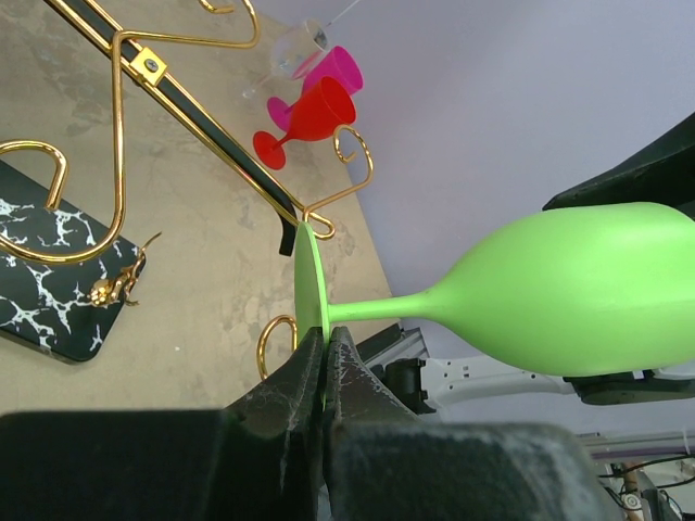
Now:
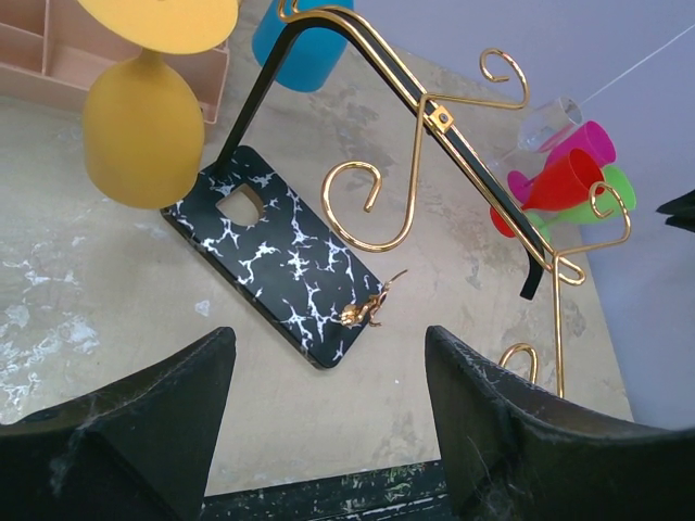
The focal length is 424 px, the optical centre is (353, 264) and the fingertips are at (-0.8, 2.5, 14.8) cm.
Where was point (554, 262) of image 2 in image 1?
[304, 218]
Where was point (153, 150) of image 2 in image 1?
out of view
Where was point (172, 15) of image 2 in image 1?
out of view
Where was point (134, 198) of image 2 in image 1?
out of view
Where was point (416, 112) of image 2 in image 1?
[110, 56]
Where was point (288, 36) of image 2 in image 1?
out of view
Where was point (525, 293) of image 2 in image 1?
[283, 250]
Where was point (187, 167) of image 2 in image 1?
out of view
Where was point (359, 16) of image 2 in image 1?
out of view
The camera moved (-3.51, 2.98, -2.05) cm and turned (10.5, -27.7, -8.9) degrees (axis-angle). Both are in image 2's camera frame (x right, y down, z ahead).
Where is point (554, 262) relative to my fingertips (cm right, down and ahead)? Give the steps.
Match in image 1: (304, 218)
Lens distortion: small
Without the rotation = (304, 218) rotated by (-10.5, 27.7, 8.9) degrees = (518, 306)
Shift in y = 306 - 262 = 44 px
Pixels from centre = 306 - 264 = 42 px
Depth = (focal length · move down - pixels from centre · move ahead) / shift = (424 · 2.98 - 42 · (-2.05)) / 44 = (1263.52 - (-86.1)) / 44 = 1349.62 / 44 = 30.7 cm
Right of the camera ≈ 14.7 cm
Down from the camera ≈ -0.2 cm
Offset = (right, down, depth) - fingertips = (14.7, -0.2, 30.7) - (-0.8, 2.5, 14.8) = (15.5, -2.7, 15.9) cm
Between the fingers? no
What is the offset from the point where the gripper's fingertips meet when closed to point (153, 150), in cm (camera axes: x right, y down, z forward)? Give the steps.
Match in image 1: out of view, so can't triangulate
Estimated depth ≈ 27.5 cm
Right of the camera ≈ -13.1 cm
Down from the camera ≈ -7.5 cm
Offset = (right, down, depth) - fingertips = (-13.1, -7.5, 27.5) - (-0.8, 2.5, 14.8) = (-12.3, -10.0, 12.7) cm
Between the fingers? no
